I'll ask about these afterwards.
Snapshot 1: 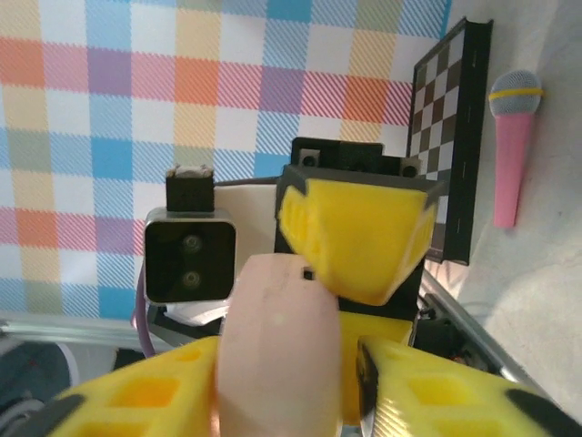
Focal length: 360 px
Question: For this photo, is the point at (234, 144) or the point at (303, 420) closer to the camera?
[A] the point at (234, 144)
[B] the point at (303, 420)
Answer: [B] the point at (303, 420)

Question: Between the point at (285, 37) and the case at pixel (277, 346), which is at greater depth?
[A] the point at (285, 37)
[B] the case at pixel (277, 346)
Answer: [A] the point at (285, 37)

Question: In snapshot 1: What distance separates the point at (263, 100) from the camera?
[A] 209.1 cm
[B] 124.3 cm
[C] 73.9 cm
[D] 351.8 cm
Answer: [C] 73.9 cm

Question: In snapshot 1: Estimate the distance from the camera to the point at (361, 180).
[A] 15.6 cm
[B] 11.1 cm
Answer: [B] 11.1 cm

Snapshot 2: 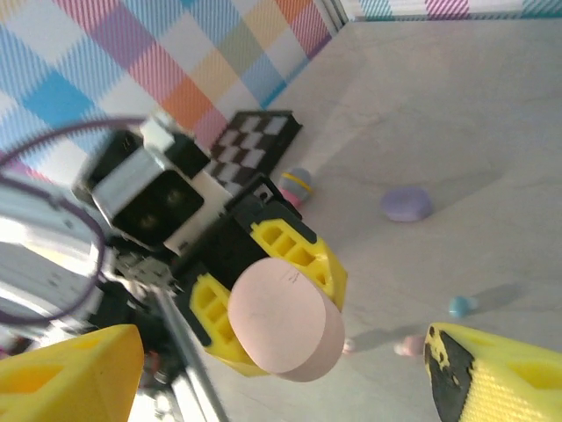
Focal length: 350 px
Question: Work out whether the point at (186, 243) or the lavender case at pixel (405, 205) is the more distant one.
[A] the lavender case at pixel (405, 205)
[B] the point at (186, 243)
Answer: [A] the lavender case at pixel (405, 205)

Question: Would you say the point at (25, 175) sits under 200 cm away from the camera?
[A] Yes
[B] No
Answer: [A] Yes

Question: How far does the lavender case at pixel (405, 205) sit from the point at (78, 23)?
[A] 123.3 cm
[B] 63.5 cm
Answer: [B] 63.5 cm

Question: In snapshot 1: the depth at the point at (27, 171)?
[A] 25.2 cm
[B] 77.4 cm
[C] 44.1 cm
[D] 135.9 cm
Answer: [B] 77.4 cm

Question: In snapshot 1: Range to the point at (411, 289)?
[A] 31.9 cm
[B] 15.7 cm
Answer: [B] 15.7 cm

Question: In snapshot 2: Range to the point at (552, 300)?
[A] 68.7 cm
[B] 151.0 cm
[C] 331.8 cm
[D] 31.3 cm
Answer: [D] 31.3 cm

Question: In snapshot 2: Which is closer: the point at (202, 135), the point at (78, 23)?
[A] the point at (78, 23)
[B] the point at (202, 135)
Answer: [A] the point at (78, 23)

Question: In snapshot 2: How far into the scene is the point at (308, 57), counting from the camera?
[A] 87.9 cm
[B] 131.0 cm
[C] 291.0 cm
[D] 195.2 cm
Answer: [A] 87.9 cm

